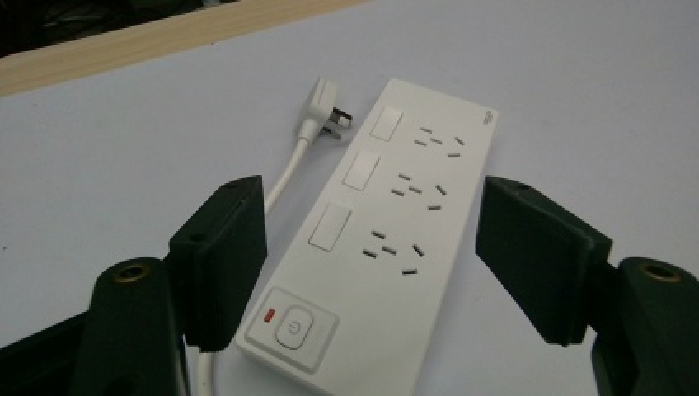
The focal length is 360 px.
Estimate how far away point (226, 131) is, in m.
0.273
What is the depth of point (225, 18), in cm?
35.1
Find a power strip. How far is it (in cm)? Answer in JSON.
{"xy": [338, 325], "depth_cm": 17.4}
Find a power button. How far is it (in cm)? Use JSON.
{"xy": [297, 322], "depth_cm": 17.2}
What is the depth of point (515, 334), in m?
0.197
